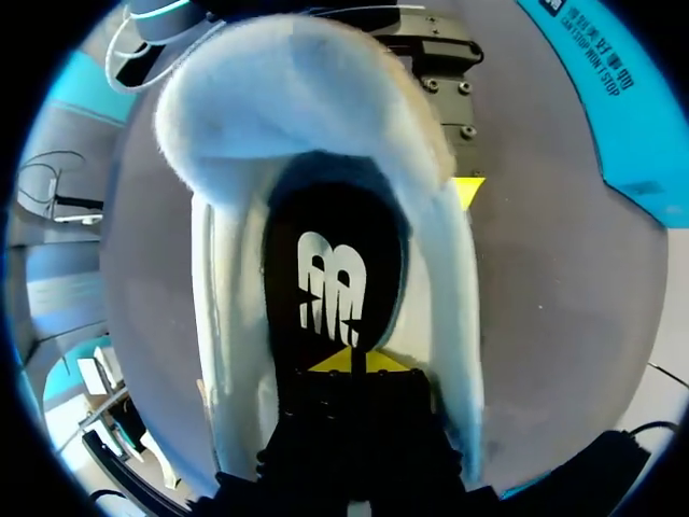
pixel (537, 386) camera range: 130 millimeters
pixel (451, 110) camera range: 69 millimeters
pixel (512, 277) camera range: 127 millimeters
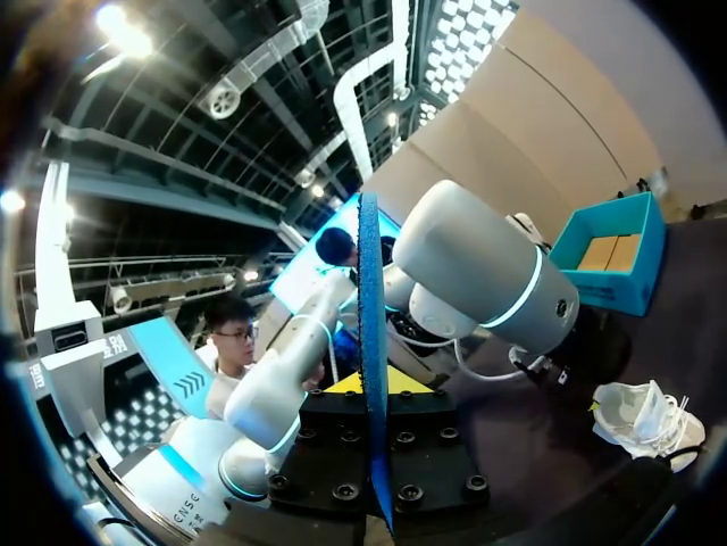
pixel (184, 366) camera range: 1709 millimeters
pixel (479, 84) camera range: 1527 millimeters
pixel (553, 163) camera range: 1646 millimeters
